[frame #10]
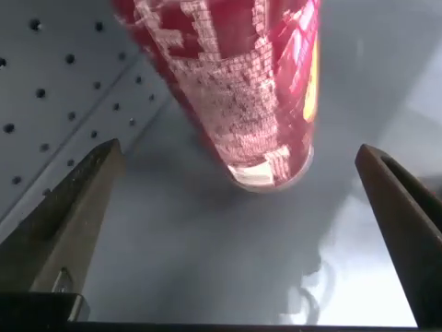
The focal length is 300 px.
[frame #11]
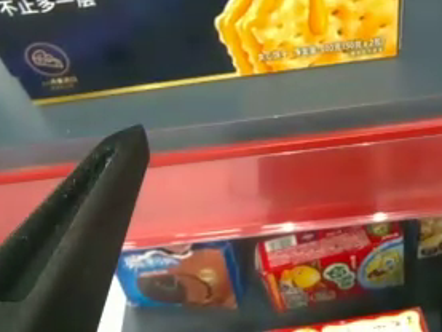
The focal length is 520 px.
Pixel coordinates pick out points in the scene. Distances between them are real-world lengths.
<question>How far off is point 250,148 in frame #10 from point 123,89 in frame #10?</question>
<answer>Point 123,89 in frame #10 and point 250,148 in frame #10 sit about 0.112 m from each other.</answer>
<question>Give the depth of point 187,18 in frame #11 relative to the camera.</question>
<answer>The camera sees point 187,18 in frame #11 at a depth of 0.207 m.</answer>
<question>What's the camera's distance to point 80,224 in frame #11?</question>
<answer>The estimated depth of point 80,224 in frame #11 from the camera is 0.099 m.</answer>
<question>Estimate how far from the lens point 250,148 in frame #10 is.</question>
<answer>Point 250,148 in frame #10 appears at a camera distance of 0.146 m.</answer>
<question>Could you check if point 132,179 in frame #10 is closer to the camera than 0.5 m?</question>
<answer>yes</answer>
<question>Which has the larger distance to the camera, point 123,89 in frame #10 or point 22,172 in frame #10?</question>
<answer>Comparing how far point 123,89 in frame #10 and point 22,172 in frame #10 are from the camera, the farther is point 123,89 in frame #10.</answer>
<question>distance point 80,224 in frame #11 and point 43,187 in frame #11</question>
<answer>Going straight from point 80,224 in frame #11 to point 43,187 in frame #11 covers 0.133 m.</answer>
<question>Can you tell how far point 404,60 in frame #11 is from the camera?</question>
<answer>Point 404,60 in frame #11 is at a depth of 0.215 m.</answer>
